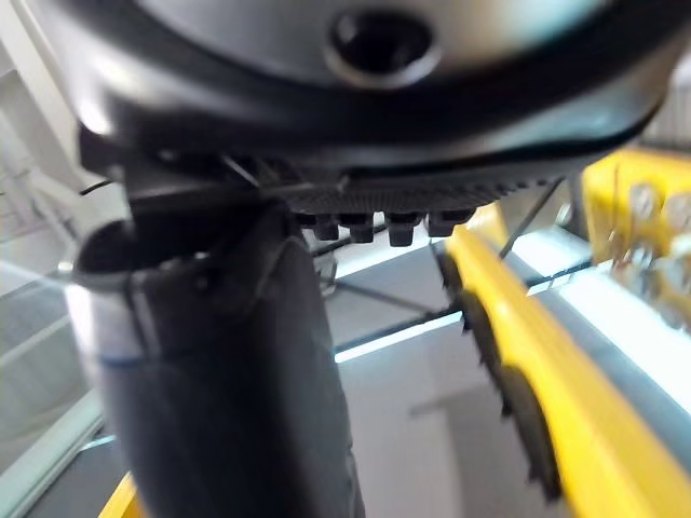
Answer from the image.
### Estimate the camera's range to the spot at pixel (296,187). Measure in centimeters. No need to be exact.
I'd estimate 6 cm.

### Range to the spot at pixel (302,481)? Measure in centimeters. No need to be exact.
Maybe 6 cm.

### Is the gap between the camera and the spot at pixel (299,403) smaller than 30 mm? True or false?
False

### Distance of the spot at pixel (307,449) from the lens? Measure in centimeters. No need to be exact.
Roughly 6 cm.

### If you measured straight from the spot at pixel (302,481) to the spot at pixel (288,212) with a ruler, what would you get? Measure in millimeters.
About 52 mm.

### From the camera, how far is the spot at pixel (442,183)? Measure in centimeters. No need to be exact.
Roughly 7 cm from the viewpoint.

